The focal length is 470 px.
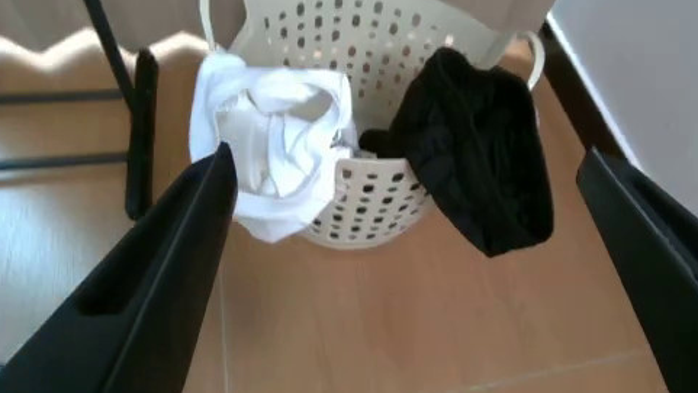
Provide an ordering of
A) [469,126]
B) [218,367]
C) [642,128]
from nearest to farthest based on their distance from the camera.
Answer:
[469,126]
[218,367]
[642,128]

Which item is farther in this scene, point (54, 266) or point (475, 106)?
point (54, 266)

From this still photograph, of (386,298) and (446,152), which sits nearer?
(446,152)

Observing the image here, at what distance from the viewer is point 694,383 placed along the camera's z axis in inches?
4.60

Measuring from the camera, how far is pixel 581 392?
76.0 cm

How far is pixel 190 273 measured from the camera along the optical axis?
0.143 m

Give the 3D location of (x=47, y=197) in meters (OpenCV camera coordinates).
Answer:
(-0.509, 0.002, 0.820)

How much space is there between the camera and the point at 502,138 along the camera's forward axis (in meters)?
0.522

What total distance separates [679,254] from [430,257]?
0.732 m

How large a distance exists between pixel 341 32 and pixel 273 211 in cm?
39.9

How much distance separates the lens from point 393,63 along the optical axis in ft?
2.790

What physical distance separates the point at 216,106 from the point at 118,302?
45.1cm

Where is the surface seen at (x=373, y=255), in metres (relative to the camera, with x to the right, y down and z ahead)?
(0.045, 0.105, 0.838)

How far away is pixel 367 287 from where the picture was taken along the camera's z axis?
0.809 m

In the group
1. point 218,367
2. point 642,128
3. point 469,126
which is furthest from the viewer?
point 642,128

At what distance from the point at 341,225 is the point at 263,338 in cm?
21.6

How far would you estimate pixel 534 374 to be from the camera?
2.561ft

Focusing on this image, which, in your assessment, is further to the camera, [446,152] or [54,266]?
[54,266]

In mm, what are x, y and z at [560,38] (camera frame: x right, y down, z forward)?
(536, -400, 1154)

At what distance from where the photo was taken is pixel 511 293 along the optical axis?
0.830 m

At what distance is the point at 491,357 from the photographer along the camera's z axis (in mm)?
787

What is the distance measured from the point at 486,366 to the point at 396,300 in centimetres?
18.3

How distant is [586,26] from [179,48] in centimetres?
96.8
